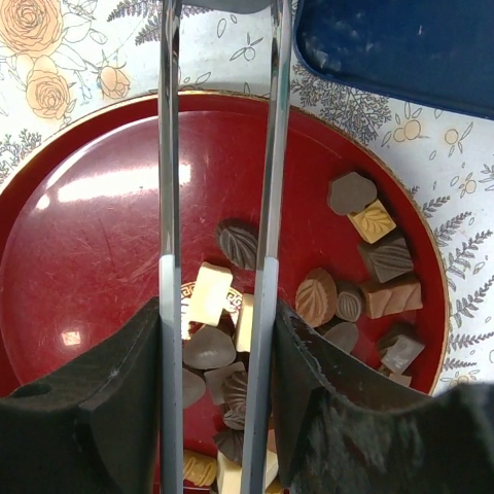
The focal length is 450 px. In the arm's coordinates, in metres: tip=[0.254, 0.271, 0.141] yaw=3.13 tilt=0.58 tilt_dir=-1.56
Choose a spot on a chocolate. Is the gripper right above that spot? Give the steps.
Chocolate: at (236, 232)
Going straight down, the gripper lands at: (223, 221)
Error right in the image: about 0.008 m
Error up in the image: about -0.005 m
Image right, in the arm's axes = (cos(yaw), sin(yaw)) = (cos(3.13), sin(3.13)) = (-1.000, 0.012)
Image up, in the arm's axes = (-sin(yaw), cos(yaw)) = (-0.012, -1.000)
Move = error right * image right + error up * image up = 0.008 * (-1.000, 0.012) + (-0.005) * (-0.012, -1.000) = (-0.008, 0.005) m
New position = tip + move = (0.254, 0.271) + (-0.008, 0.005) = (0.246, 0.276) m
Distance to move = sqrt((-0.008)^2 + 0.005^2) = 0.009 m
Lined up (within 0.02 m)? 0.009 < 0.02, so yes
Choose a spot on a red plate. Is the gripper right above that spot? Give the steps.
Red plate: at (63, 273)
Going straight down, the gripper lands at: (223, 221)
Error right in the image: about -0.105 m
Error up in the image: about -0.035 m
Image right, in the arm's axes = (cos(yaw), sin(yaw)) = (cos(3.13), sin(3.13)) = (-1.000, 0.012)
Image up, in the arm's axes = (-sin(yaw), cos(yaw)) = (-0.012, -1.000)
Move = error right * image right + error up * image up = -0.105 * (-1.000, 0.012) + (-0.035) * (-0.012, -1.000) = (0.105, 0.034) m
New position = tip + move = (0.254, 0.271) + (0.105, 0.034) = (0.359, 0.305) m
Distance to move = sqrt(0.105^2 + 0.034^2) = 0.110 m
Lined up (within 0.02 m)? 0.110 >= 0.02, so no
